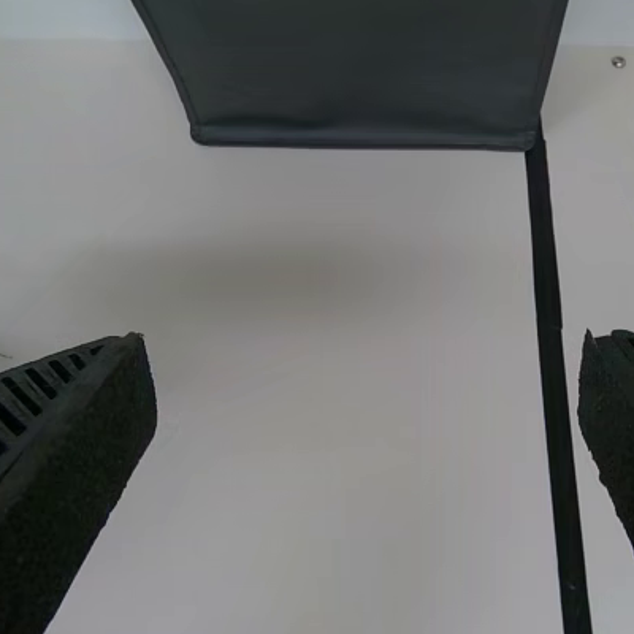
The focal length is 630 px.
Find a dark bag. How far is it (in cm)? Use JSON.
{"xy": [300, 37], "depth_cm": 44.1}
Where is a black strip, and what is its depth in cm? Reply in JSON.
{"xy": [539, 187], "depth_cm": 52.6}
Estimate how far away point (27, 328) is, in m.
0.47
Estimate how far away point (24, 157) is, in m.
0.53
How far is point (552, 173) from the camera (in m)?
0.53
